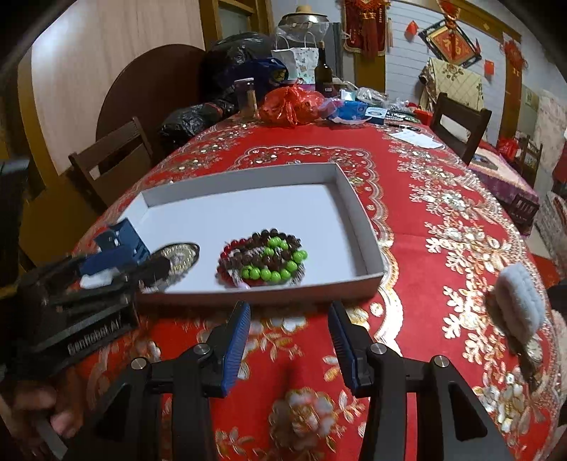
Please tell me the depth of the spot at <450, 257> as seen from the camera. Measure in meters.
Roughly 0.202 m from the viewpoint.

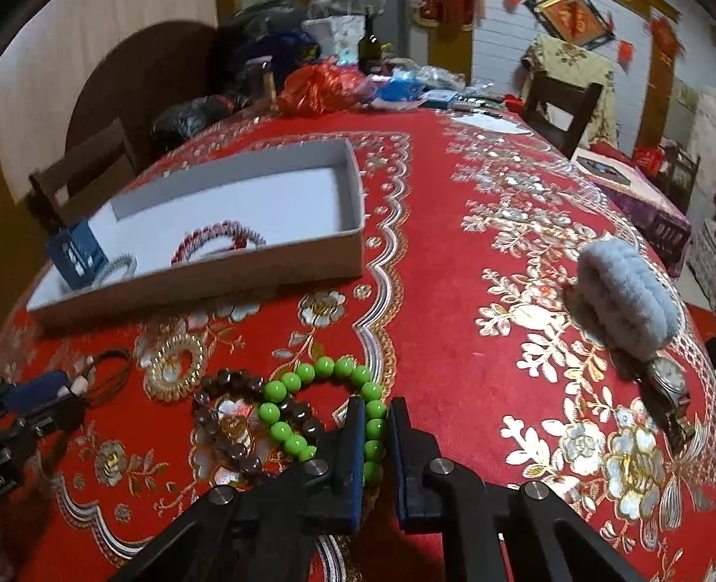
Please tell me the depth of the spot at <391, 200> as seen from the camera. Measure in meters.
Roughly 0.269 m from the viewpoint.

